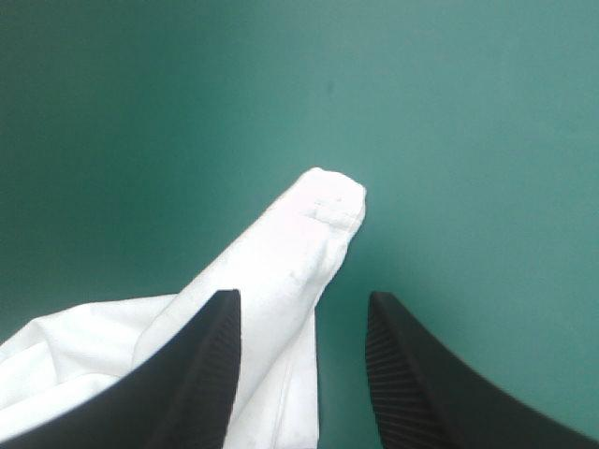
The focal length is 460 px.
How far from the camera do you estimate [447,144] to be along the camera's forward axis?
0.206 m

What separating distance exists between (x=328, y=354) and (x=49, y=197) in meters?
0.154

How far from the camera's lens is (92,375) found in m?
0.203

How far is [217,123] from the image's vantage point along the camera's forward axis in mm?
221

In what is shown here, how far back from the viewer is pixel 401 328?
0.097 metres

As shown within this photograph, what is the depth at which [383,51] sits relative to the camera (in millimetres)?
213

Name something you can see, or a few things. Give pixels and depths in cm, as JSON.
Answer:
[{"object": "T-shirt", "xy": [299, 234], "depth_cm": 20.2}]

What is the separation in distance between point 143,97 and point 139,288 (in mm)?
92

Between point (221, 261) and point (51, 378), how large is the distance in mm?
95

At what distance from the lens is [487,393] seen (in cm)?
7.5

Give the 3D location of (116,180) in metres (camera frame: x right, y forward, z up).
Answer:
(-0.088, 0.225, 0.011)

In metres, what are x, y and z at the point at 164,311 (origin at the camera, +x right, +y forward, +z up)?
(-0.058, 0.201, -0.047)

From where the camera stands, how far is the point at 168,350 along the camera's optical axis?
0.288 ft

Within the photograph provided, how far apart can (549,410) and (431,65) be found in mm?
155

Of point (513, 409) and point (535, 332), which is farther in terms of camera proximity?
point (535, 332)

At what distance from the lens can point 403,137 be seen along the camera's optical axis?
0.685 feet

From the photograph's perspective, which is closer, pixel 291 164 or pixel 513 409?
pixel 513 409
